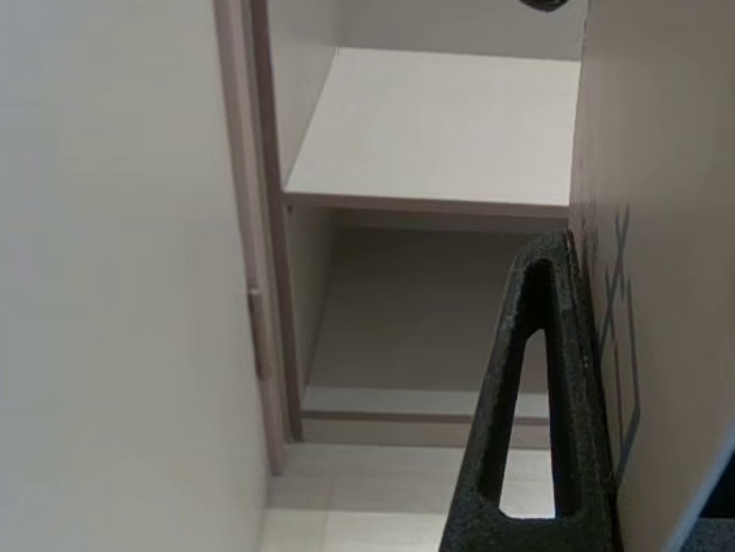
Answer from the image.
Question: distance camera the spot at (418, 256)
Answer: Roughly 60.0 inches from the viewpoint.

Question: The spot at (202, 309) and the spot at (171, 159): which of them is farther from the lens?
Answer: That would be the spot at (202, 309).

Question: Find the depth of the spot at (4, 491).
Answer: Somewhere near 17.7 inches.

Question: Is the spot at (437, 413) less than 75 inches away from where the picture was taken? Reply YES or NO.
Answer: YES

